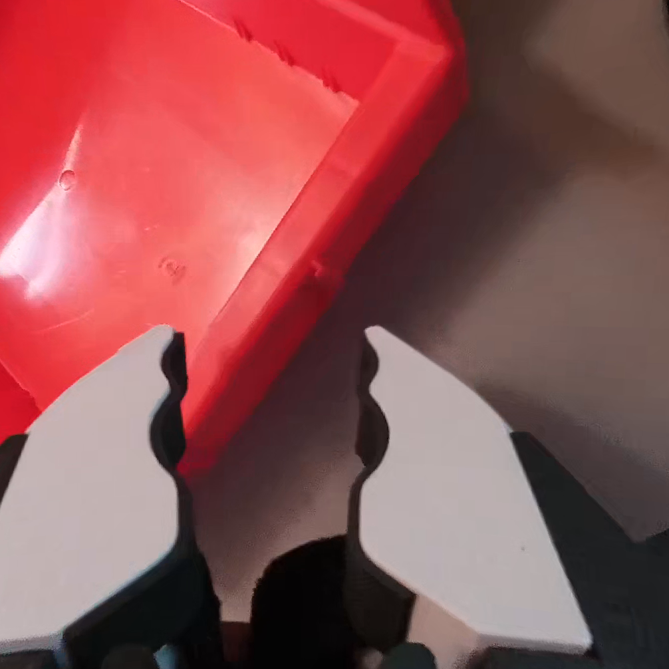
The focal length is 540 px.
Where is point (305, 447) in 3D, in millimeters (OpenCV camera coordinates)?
(-12, 43, 196)

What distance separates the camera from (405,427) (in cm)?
9.4

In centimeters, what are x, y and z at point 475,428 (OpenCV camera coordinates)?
(2.3, 1.7, 9.5)

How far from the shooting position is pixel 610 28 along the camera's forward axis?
180 millimetres

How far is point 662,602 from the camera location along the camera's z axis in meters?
0.068

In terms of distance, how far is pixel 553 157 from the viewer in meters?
0.181

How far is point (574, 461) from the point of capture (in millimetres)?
168

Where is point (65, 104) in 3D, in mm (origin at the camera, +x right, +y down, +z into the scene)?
(-129, -107, 249)

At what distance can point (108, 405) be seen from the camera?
9.3 cm

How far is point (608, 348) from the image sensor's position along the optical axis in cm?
16.9

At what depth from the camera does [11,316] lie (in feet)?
0.819

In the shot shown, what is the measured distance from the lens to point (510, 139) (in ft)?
0.608
